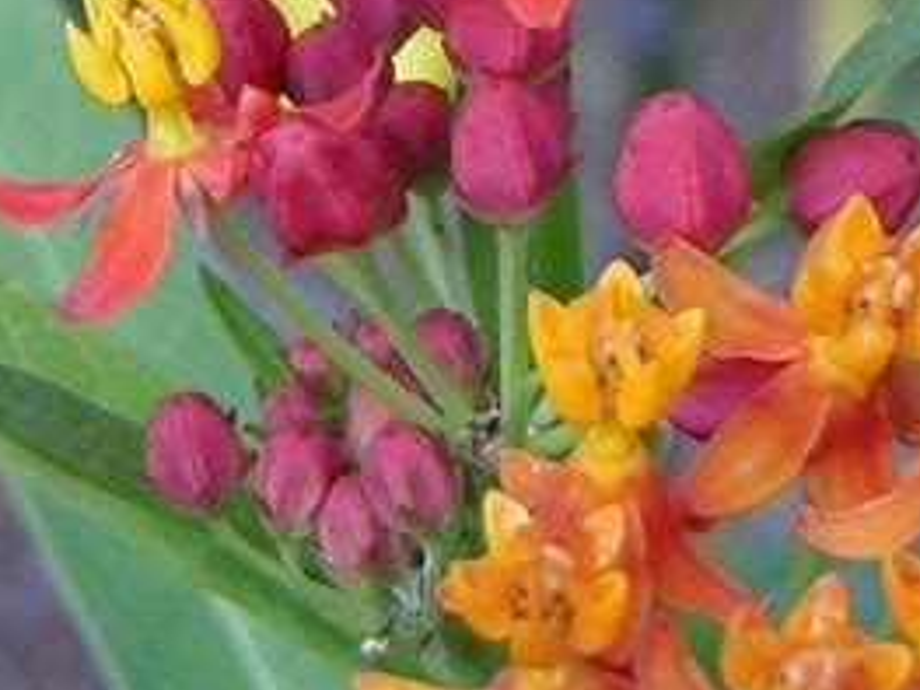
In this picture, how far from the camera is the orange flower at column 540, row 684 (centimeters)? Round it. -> about 17 cm
